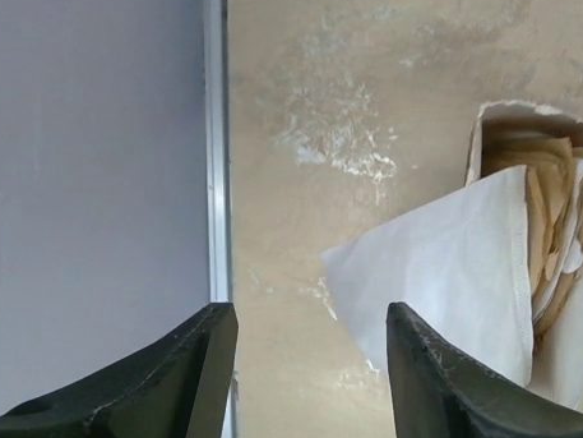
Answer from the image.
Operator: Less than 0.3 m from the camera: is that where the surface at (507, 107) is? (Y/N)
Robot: Y
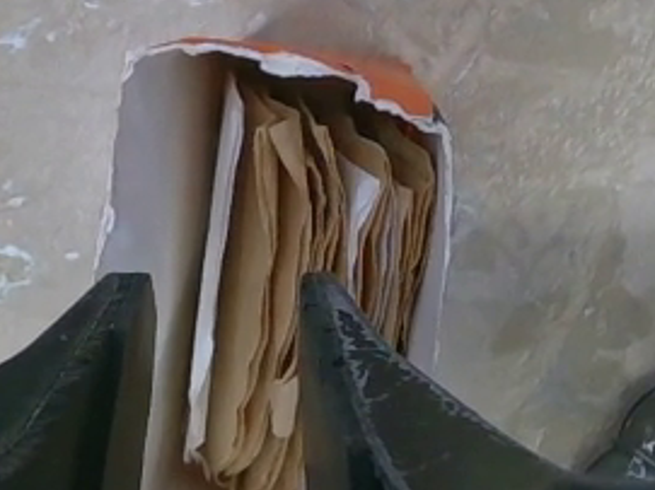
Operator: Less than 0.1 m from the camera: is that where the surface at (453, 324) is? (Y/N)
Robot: N
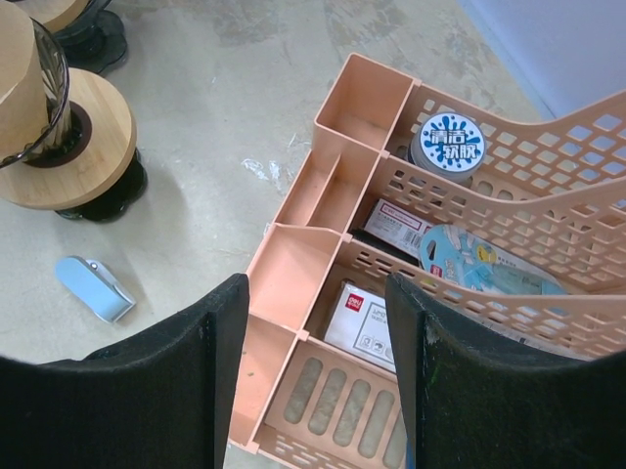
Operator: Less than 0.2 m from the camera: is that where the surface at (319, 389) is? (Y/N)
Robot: N
